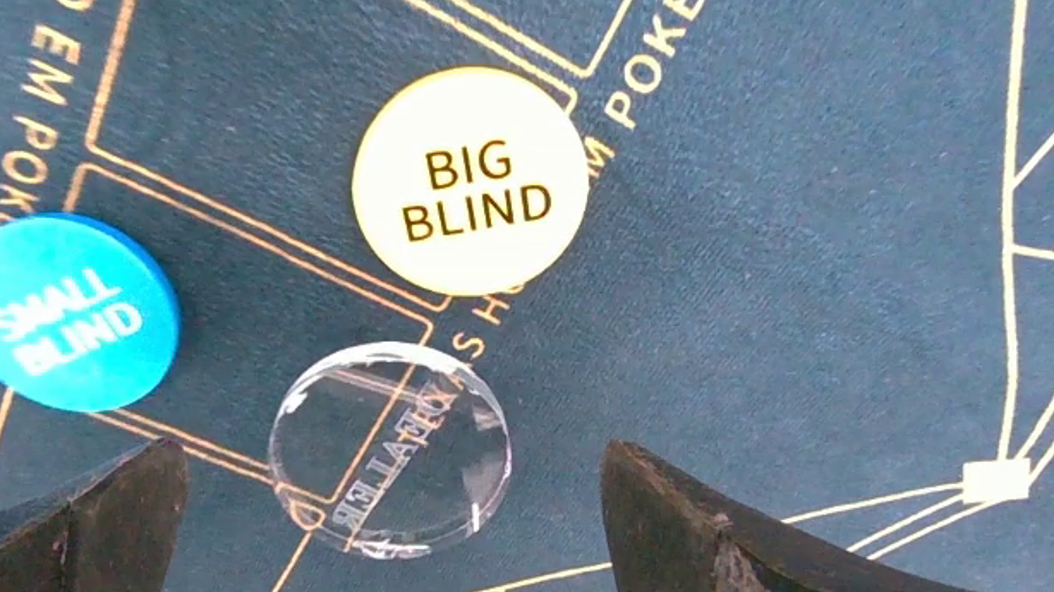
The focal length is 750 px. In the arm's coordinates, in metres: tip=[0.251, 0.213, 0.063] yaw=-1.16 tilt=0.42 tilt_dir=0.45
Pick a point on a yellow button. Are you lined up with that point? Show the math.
Yellow button: at (469, 189)
Going straight down, the gripper lands at: (396, 364)
Offset right in the image: about 0.018 m
Offset up in the image: about 0.046 m
Image right, in the arm's axes = (cos(yaw), sin(yaw)) = (cos(-1.16), sin(-1.16)) = (0.399, -0.917)
Image up, in the arm's axes = (-sin(yaw), cos(yaw)) = (0.917, 0.399)
Move = offset right * image right + offset up * image up = 0.018 * (0.399, -0.917) + 0.046 * (0.917, 0.399) = (0.049, 0.002) m
New position = tip + move = (0.251, 0.213) + (0.049, 0.002) = (0.300, 0.215) m
Distance to move = sqrt(0.049^2 + 0.002^2) = 0.049 m
Lined up (within 0.02 m)? 0.049 >= 0.02, so no
